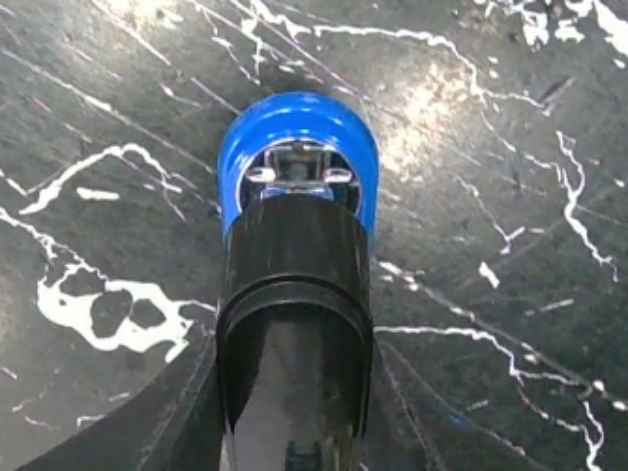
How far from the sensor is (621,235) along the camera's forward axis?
0.217 metres

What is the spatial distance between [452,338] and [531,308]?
0.083ft

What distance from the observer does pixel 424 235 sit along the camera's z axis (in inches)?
8.36

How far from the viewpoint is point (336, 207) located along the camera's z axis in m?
0.144

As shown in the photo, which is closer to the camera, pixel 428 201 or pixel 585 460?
pixel 428 201

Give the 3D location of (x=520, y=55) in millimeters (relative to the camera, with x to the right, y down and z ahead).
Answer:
(55, -48, 199)

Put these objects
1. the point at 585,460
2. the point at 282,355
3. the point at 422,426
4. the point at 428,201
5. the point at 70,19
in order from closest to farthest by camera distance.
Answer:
1. the point at 422,426
2. the point at 282,355
3. the point at 70,19
4. the point at 428,201
5. the point at 585,460

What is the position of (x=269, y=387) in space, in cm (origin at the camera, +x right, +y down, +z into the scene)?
(-0.8, 2.8, 13.4)

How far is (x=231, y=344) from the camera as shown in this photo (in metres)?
0.132

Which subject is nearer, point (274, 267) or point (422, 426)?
point (422, 426)

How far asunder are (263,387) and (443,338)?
102mm

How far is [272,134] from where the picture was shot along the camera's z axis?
0.165 m

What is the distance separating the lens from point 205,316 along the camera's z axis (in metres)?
0.215

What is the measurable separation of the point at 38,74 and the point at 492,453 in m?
0.157

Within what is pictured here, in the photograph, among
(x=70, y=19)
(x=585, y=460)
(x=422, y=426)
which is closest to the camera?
(x=422, y=426)

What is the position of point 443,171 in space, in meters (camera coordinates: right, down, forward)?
(0.036, -0.018, 0.207)

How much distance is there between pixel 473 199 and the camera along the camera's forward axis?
210mm

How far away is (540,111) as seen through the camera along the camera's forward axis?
0.204 meters

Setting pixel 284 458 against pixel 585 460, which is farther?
pixel 585 460

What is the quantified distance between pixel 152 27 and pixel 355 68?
0.175 ft

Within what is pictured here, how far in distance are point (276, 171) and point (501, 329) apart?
0.100 metres

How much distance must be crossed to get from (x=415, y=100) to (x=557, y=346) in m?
0.089

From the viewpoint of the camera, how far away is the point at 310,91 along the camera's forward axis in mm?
198
